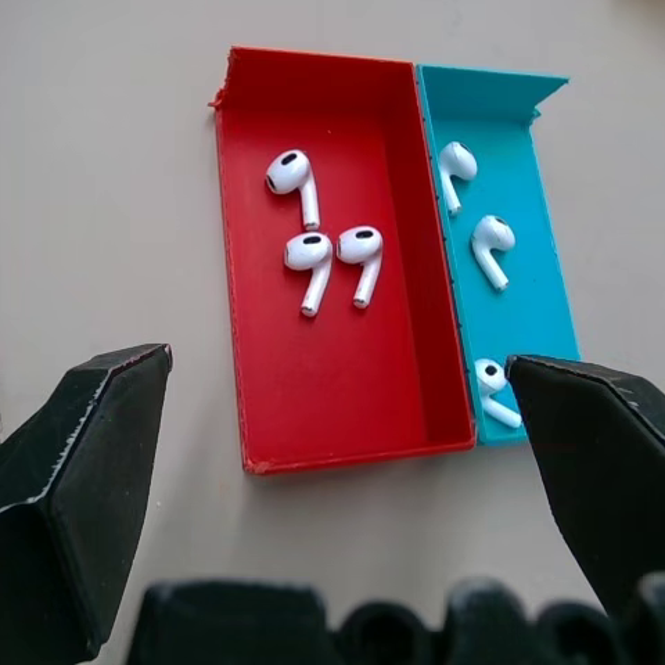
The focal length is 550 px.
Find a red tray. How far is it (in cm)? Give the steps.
Location: (345, 387)
Edge pixels: (228, 263), (442, 243)
Span in pixels = sqrt((442 - 228)^2 + (263 - 243)^2) = 215 px
Actual span ≈ 7.8 cm
Depth = focal length * actual span / span in pixels = 550 * 7.8 / 215 = 20.0 cm
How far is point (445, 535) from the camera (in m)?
0.195
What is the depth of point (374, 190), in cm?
22.4
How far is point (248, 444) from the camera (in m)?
0.186
